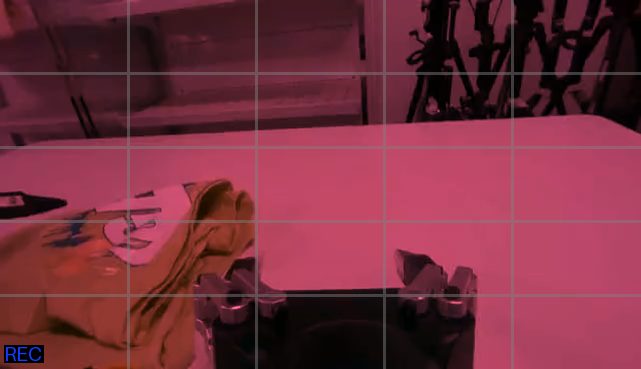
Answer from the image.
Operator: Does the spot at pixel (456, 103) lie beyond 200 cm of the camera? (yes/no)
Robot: no
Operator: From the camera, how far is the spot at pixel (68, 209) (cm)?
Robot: 44.6 cm
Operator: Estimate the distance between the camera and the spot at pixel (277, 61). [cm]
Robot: 139.4 cm
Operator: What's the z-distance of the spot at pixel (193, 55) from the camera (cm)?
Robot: 143.7 cm
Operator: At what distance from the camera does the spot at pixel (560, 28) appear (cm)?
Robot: 108.9 cm
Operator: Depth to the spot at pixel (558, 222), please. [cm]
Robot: 31.2 cm
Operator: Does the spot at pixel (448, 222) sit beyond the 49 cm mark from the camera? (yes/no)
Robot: no
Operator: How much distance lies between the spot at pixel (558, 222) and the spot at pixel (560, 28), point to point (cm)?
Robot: 111.4 cm
